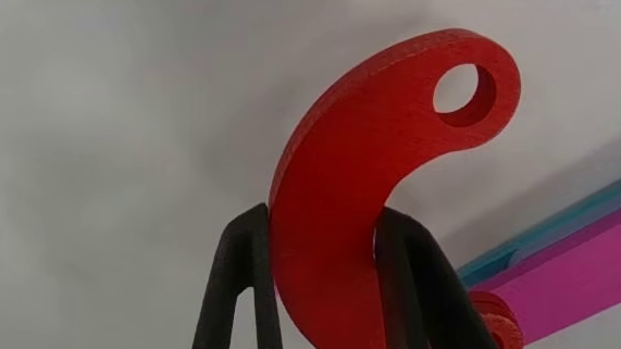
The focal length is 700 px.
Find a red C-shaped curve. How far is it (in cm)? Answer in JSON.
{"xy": [372, 133], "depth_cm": 11.8}
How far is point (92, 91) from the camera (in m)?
0.149
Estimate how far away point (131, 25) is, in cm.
13.8
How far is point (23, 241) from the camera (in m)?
0.181
